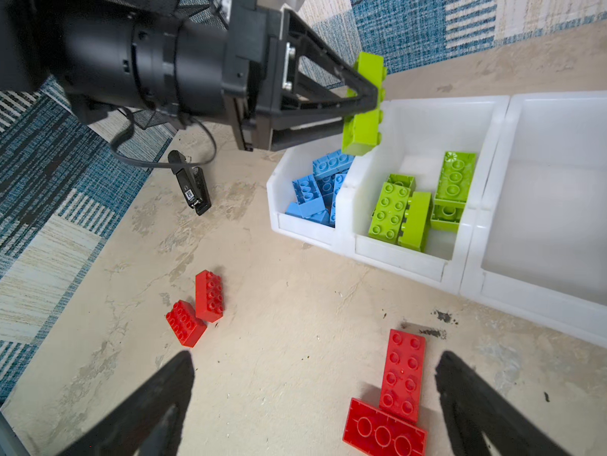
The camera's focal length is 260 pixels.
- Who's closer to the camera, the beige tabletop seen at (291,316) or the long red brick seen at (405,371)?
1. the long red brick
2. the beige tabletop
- 1
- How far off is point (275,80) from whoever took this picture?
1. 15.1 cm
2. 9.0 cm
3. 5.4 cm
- 1
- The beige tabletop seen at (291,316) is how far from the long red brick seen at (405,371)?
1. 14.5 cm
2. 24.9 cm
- 1
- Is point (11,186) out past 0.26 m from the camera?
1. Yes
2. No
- 1
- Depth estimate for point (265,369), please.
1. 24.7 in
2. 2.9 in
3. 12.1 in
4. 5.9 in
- 3
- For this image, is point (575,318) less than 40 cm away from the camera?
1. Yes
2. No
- 1
